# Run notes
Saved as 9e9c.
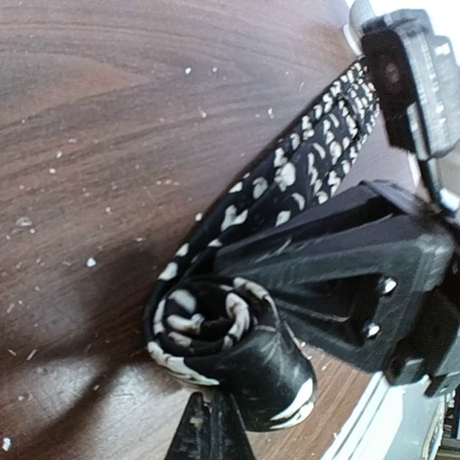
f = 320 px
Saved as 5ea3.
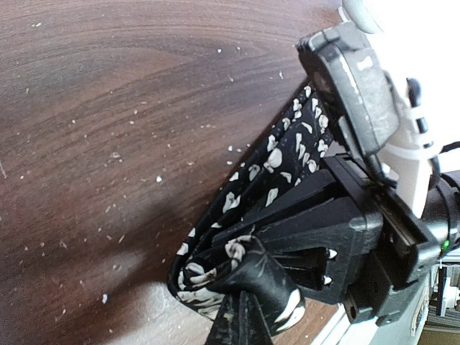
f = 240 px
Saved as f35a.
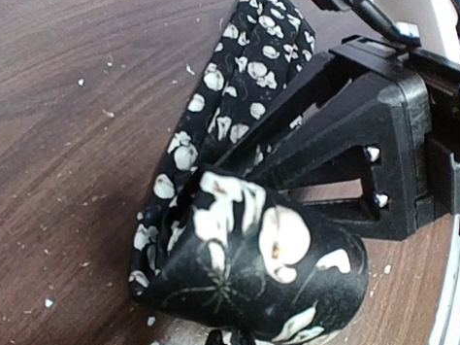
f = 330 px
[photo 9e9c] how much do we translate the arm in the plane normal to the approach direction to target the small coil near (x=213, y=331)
0.001 metres right and 0.022 metres up, then it's aligned.
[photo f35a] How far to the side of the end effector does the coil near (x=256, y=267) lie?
Probably 0.006 metres right.
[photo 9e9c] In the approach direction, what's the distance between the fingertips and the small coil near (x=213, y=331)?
About 0.011 metres along the axis.
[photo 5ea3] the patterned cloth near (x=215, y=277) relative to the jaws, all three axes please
0.010 metres left, 0.010 metres up and 0.006 metres forward in the hand's frame.
